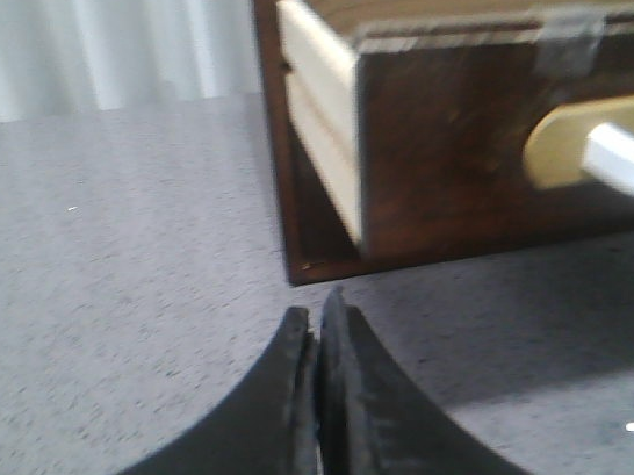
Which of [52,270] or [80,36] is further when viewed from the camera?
[80,36]

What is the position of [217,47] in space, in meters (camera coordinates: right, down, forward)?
(-0.123, -0.236, 0.703)

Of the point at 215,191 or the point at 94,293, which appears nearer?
the point at 94,293

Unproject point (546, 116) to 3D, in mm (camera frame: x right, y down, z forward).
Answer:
(72, -38, 176)

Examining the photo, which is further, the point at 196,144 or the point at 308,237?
the point at 196,144

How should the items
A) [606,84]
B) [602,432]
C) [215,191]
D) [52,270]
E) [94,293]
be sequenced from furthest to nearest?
1. [215,191]
2. [52,270]
3. [94,293]
4. [602,432]
5. [606,84]

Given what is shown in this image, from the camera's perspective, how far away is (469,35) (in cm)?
15.8

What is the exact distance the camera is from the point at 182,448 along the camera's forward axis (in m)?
0.064

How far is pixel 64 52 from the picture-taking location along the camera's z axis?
678mm

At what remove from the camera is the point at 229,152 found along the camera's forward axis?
56.9 cm

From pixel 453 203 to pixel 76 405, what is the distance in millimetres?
222

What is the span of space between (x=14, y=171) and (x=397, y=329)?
43.8cm

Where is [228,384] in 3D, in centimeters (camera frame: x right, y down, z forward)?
(-4.6, 7.6, 29.9)

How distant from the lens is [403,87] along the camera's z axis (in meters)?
0.162

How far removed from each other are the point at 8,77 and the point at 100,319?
468 mm

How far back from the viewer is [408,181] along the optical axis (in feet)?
0.589

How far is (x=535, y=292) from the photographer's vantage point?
347 mm

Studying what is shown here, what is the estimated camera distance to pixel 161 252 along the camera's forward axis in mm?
416

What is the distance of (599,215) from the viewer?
20.1cm

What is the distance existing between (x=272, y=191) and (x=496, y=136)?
32.6 centimetres

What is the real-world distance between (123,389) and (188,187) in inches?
9.44

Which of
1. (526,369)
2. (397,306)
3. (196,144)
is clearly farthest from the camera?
(196,144)

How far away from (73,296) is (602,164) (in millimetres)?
325
